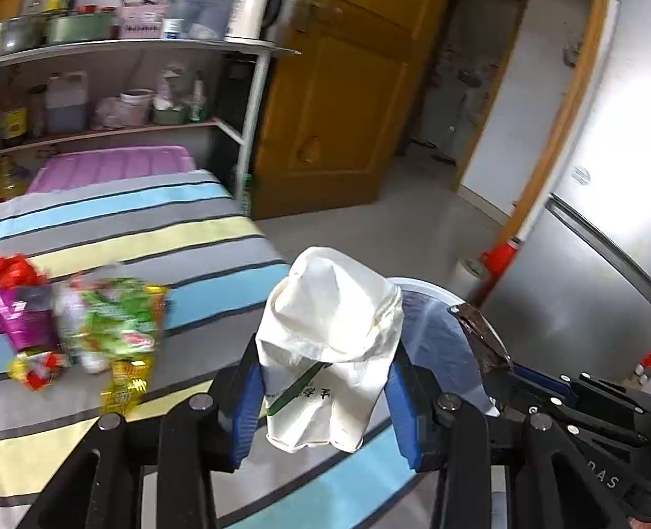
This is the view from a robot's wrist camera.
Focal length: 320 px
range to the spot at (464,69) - 2.83 meters
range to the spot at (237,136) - 0.99 meters
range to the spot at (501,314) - 0.78 meters
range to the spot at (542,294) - 0.67 meters
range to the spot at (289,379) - 0.11 meters
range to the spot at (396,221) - 1.70 meters
